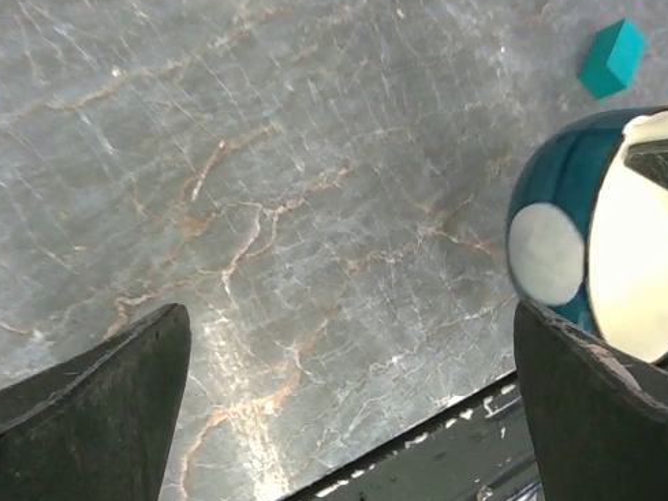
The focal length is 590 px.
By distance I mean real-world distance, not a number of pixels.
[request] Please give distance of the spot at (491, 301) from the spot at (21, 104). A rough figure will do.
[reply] I get 263 mm.
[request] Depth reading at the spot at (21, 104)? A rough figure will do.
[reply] Close to 251 mm.
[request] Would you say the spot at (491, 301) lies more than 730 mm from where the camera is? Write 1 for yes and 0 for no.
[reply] 0
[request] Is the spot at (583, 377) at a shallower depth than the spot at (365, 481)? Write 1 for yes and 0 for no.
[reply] 1
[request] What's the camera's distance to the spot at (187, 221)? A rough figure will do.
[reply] Its depth is about 276 mm.
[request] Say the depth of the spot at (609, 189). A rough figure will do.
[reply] It's roughly 218 mm from the lens.
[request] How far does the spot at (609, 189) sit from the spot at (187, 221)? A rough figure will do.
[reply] approx 181 mm
